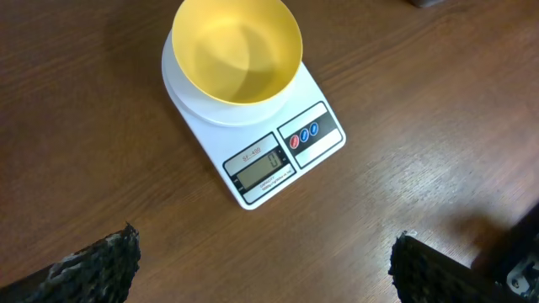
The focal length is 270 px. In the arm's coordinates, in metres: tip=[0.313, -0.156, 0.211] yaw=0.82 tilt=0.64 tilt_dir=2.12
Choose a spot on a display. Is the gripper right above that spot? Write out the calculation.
Display: at (268, 162)
Going straight down, the gripper lands at: (231, 210)
Gap right in the picture ≈ 0.038 m
Gap up in the picture ≈ 0.055 m
Picture right, in the arm's axes = (cos(yaw), sin(yaw)) = (cos(0.82), sin(0.82)) = (0.682, 0.731)
Picture up, in the arm's axes = (-sin(yaw), cos(yaw)) = (-0.731, 0.682)
Move = gap right × picture right + gap up × picture up = 0.038 × (0.682, 0.731) + 0.055 × (-0.731, 0.682) = (-0.014, 0.065) m
New position = tip + move = (0.313, -0.156) + (-0.014, 0.065) = (0.299, -0.091) m
Distance to move = √((-0.014)² + 0.065²) = 0.066 m
Lined up (within 0.02 m)? 0.066 ≥ 0.02, so no
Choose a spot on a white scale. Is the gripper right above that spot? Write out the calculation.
White scale: at (266, 140)
Going straight down, the gripper lands at: (231, 210)
Gap right in the picture ≈ 0.035 m
Gap up in the picture ≈ 0.079 m
Picture right, in the arm's axes = (cos(yaw), sin(yaw)) = (cos(0.82), sin(0.82)) = (0.682, 0.731)
Picture up, in the arm's axes = (-sin(yaw), cos(yaw)) = (-0.731, 0.682)
Move = gap right × picture right + gap up × picture up = 0.035 × (0.682, 0.731) + 0.079 × (-0.731, 0.682) = (-0.034, 0.079) m
New position = tip + move = (0.313, -0.156) + (-0.034, 0.079) = (0.279, -0.077) m
Distance to move = √((-0.034)² + 0.079²) = 0.086 m
Lined up (within 0.02 m)? 0.086 ≥ 0.02, so no
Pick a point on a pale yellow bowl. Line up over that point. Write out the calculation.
Pale yellow bowl: at (238, 46)
Going straight down, the gripper lands at: (231, 210)
Gap right in the picture ≈ -0.001 m
Gap up in the picture ≈ 0.176 m
Picture right, in the arm's axes = (cos(yaw), sin(yaw)) = (cos(0.82), sin(0.82)) = (0.682, 0.731)
Picture up, in the arm's axes = (-sin(yaw), cos(yaw)) = (-0.731, 0.682)
Move = gap right × picture right + gap up × picture up = -0.001 × (0.682, 0.731) + 0.176 × (-0.731, 0.682) = (-0.129, 0.119) m
New position = tip + move = (0.313, -0.156) + (-0.129, 0.119) = (0.184, -0.037) m
Distance to move = √((-0.129)² + 0.119²) = 0.176 m
Lined up already (within 0.02 m)? 0.176 ≥ 0.02, so no
